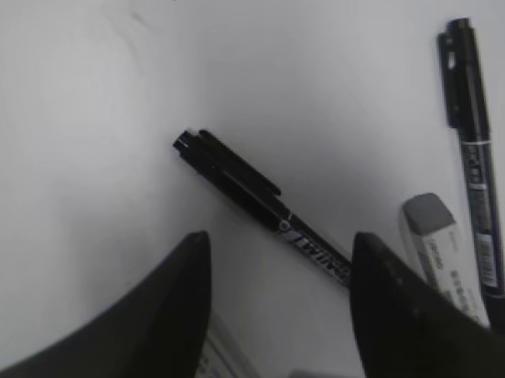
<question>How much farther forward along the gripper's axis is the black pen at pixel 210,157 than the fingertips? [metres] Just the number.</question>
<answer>0.05</answer>
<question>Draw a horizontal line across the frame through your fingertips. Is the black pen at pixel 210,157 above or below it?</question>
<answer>above</answer>
